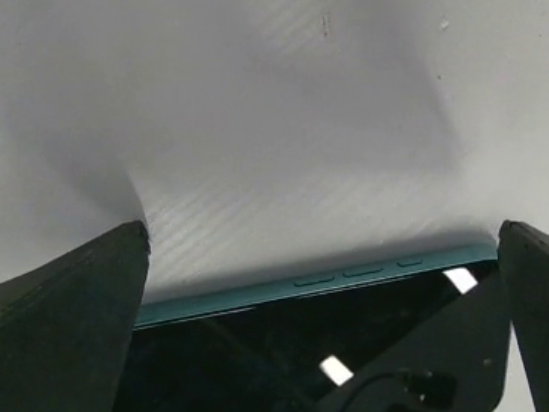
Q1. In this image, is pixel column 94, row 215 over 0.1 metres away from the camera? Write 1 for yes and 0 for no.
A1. 1

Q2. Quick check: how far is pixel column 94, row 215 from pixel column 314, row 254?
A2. They're about 0.060 metres apart.

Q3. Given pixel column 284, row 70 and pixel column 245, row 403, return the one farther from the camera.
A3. Pixel column 245, row 403.

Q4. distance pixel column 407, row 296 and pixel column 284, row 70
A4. About 0.079 metres apart.

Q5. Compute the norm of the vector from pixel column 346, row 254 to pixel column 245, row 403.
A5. I'd say 0.058 metres.

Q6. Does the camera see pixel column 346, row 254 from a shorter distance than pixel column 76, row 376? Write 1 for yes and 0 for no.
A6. 0

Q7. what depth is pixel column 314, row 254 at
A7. I'd say 0.170 metres.

